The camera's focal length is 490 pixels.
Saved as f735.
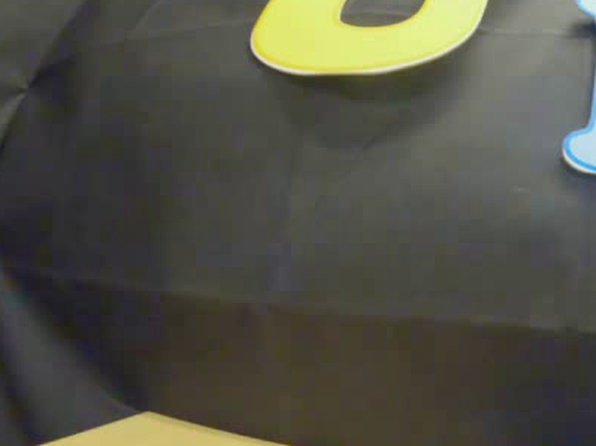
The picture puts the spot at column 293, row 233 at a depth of 0.553 meters.
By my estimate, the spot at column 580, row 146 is 0.460 meters from the camera.
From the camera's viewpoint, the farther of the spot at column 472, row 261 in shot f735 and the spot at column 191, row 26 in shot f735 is the spot at column 191, row 26 in shot f735.
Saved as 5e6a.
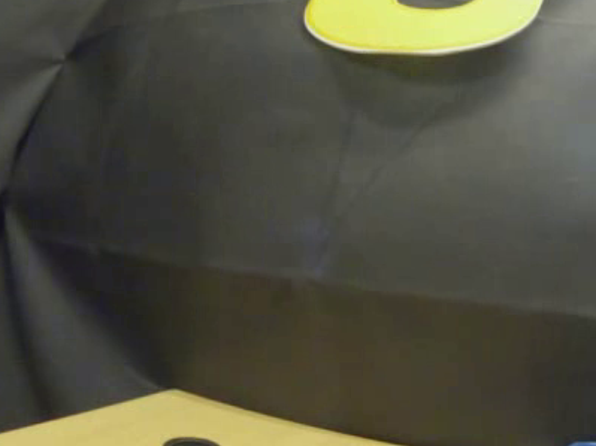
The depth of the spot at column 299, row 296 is 0.536 meters.
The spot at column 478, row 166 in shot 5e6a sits 0.486 meters from the camera.
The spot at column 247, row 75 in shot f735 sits 0.622 meters from the camera.
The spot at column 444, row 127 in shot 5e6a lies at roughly 0.509 meters from the camera.
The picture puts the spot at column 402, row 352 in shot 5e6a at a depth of 0.484 meters.
